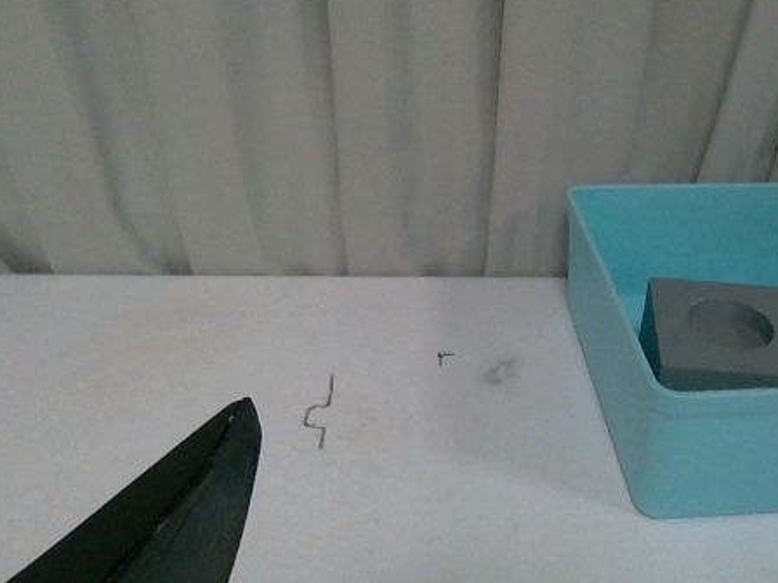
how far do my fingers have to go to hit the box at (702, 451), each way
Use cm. 11.6 right; 19.8 down; 18.6 forward
